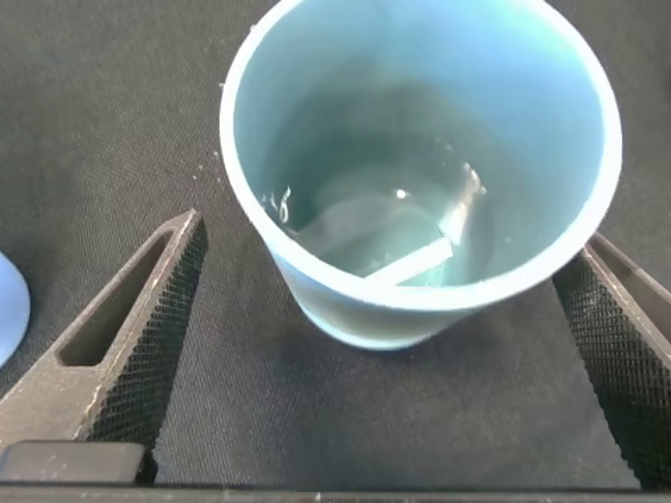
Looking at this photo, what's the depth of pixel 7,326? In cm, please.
about 15.5 cm
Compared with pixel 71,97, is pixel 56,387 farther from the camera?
no
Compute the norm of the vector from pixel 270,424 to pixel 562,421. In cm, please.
about 10.0 cm
